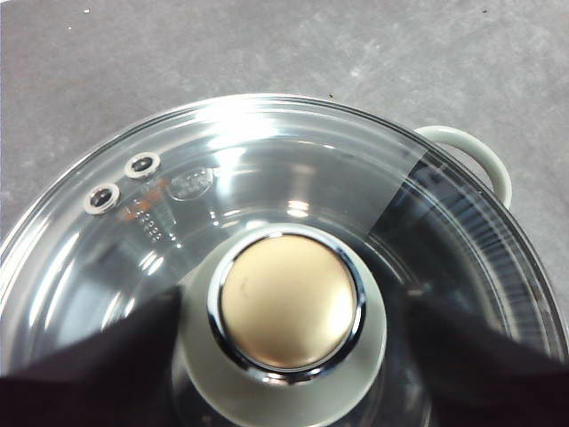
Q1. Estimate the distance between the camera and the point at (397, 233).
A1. Approximately 222 millimeters.

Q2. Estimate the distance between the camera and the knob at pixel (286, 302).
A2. Approximately 114 millimeters.

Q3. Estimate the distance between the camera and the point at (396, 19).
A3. Approximately 448 millimeters.

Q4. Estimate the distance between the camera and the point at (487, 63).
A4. Approximately 425 millimeters.

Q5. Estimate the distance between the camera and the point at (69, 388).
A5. Approximately 75 millimeters.

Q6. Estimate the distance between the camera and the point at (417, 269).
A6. Approximately 220 millimeters.

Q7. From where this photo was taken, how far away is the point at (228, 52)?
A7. Approximately 415 millimeters.

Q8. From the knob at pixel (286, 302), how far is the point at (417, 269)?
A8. Approximately 127 millimeters.

